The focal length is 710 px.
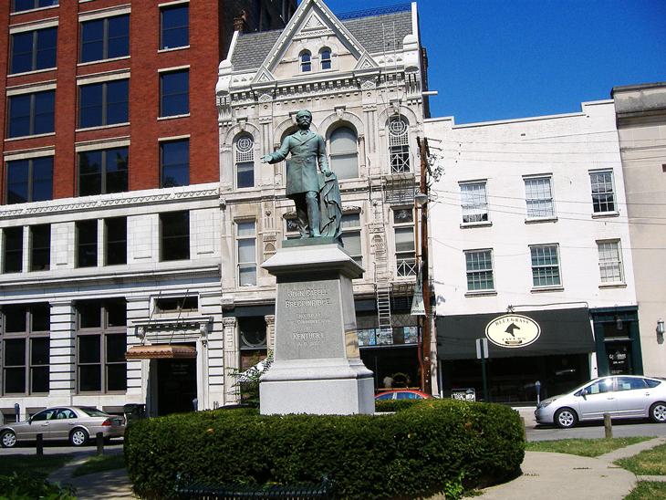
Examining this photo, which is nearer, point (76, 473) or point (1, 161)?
point (76, 473)

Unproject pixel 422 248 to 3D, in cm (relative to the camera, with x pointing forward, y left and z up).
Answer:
(2680, -340, 5)

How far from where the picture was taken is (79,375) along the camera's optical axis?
1289 inches

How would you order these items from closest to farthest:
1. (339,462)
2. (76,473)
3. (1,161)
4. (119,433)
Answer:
(339,462) < (76,473) < (119,433) < (1,161)

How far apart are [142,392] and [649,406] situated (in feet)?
66.6

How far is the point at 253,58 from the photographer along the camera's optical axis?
3319 centimetres

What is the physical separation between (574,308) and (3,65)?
2978 centimetres

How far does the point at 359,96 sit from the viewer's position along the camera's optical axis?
30828mm

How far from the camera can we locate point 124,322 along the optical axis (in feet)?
108

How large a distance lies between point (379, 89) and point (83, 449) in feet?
60.4

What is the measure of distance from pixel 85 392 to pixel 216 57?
16.7m

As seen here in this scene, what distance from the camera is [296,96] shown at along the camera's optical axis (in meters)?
31.5

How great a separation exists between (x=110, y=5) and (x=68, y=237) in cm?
1162

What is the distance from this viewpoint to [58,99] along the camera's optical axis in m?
34.6

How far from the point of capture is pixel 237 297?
3050 cm

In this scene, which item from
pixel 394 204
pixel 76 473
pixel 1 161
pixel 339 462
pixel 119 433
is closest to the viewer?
pixel 339 462

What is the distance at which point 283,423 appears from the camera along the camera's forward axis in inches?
383

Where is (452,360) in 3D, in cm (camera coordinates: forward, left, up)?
(2928, -496, -458)

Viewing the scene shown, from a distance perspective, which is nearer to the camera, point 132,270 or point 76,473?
point 76,473

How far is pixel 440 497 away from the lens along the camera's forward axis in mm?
9602

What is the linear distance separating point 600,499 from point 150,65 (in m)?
29.8

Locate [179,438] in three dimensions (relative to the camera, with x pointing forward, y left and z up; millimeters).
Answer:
(9891, 2145, -2629)

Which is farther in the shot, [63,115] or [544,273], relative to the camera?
[63,115]
